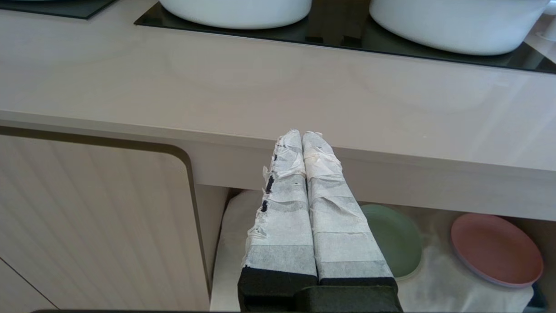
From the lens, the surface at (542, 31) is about 71.1 cm away.
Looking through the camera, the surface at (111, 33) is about 48.2 cm away.
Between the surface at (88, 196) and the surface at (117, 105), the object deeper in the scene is the surface at (88, 196).
